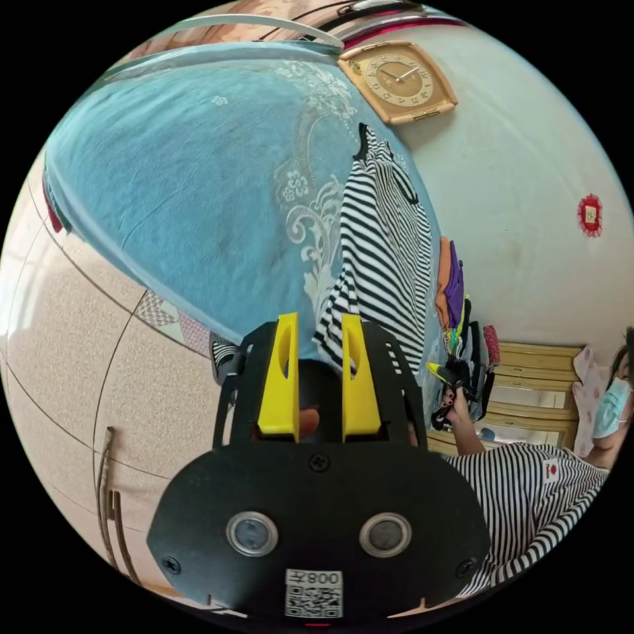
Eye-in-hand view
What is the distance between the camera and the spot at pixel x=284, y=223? It's roughly 18.8 centimeters from the lens.
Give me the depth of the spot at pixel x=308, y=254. That's 21.6 centimeters.
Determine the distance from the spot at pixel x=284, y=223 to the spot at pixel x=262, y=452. About 20.7 centimeters, straight-line.
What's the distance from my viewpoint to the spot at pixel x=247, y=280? Roughly 16.7 centimeters from the viewpoint.
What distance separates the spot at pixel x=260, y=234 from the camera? The depth is 16.9 centimeters.
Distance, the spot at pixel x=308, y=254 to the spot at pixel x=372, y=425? It's about 19.9 centimeters.
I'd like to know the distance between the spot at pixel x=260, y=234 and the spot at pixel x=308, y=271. My estimate is 7.1 centimeters.
